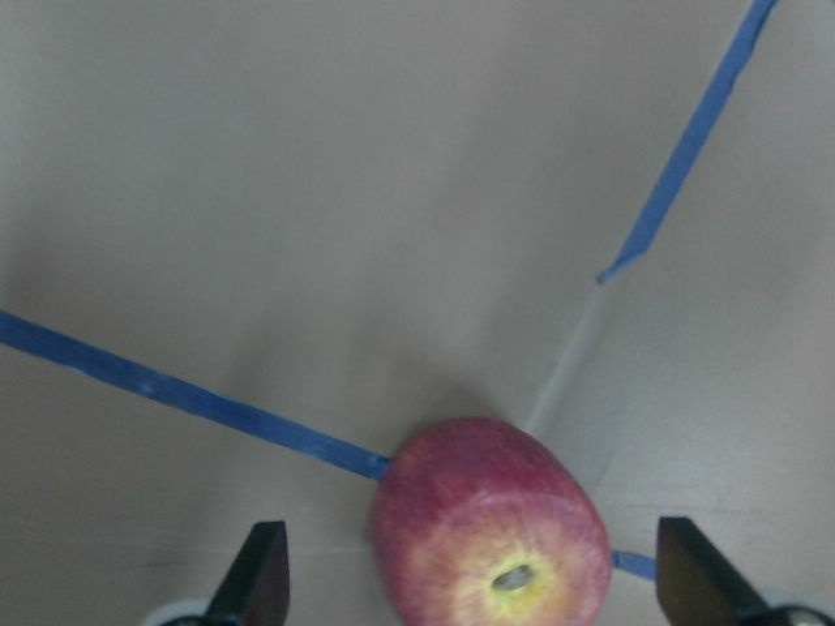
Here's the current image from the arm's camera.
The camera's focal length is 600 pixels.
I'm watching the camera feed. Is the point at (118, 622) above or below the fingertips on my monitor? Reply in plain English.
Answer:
In the frame, the point at (118, 622) is below the fingertips.
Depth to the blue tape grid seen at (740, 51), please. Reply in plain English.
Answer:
The camera is 220 mm from the blue tape grid seen at (740, 51).
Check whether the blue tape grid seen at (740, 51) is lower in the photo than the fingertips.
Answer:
No.
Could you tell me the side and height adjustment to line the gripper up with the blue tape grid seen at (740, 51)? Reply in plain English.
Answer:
103 mm right and 146 mm up should do it.
